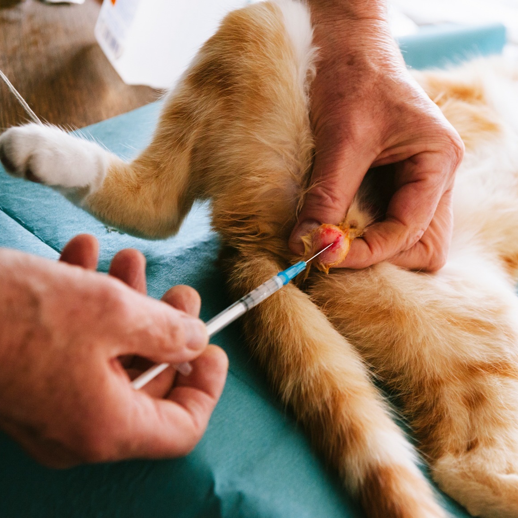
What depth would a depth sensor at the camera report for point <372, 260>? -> 342mm.
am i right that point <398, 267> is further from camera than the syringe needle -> Yes.
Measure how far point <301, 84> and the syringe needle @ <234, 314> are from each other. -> 172mm.
